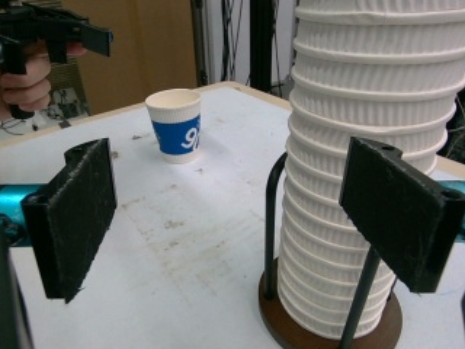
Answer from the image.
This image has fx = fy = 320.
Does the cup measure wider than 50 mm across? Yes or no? yes
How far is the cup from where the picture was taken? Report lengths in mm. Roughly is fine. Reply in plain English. It's 439 mm away.
